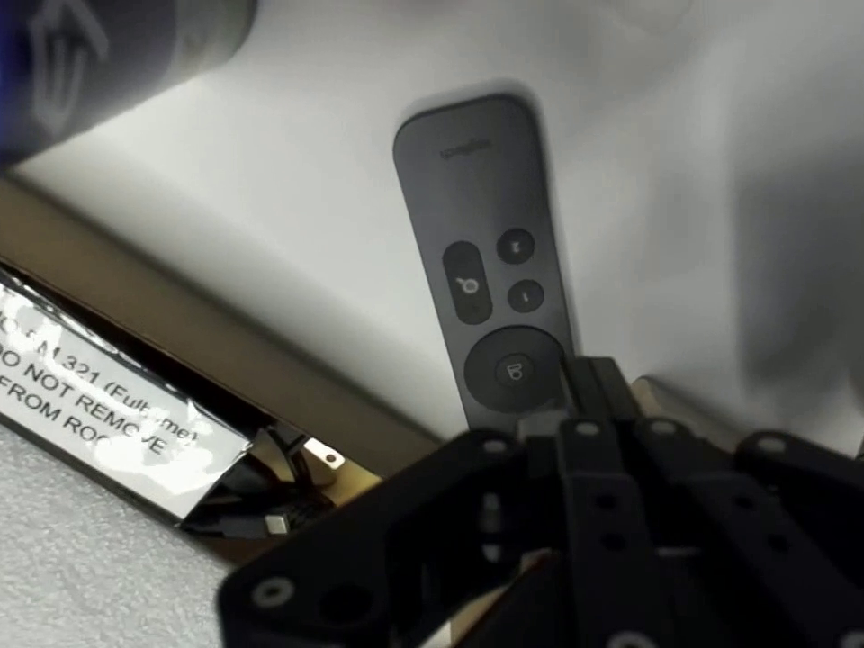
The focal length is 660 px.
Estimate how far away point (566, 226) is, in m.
0.230
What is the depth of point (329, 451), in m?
0.235
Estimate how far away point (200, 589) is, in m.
0.231
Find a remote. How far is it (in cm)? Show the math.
Position in the image: (472, 194)
Edges: (427, 282), (557, 246)
Size in pixels = √((557 - 427)² + (282 - 246)²) = 135 px
Physical size ≈ 4.7 cm
Distance = focal length · physical size / size in pixels = 660 · 4.7 / 135 = 23.0 cm
